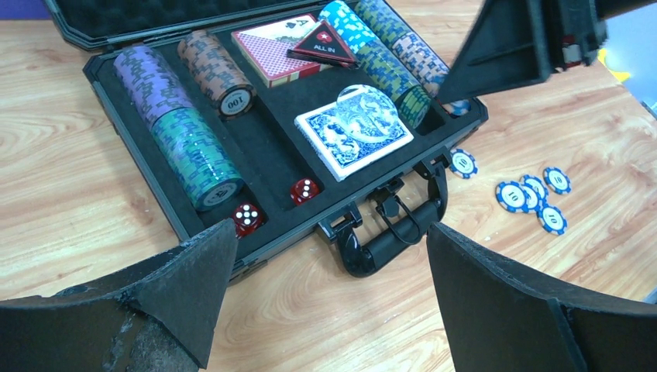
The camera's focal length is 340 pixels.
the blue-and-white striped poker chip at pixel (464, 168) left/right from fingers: right 15.1 centimeters
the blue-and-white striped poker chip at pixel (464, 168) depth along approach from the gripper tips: 18.2 centimeters
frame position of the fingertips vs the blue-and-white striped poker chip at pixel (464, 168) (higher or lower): lower
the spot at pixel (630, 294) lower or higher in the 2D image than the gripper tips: lower
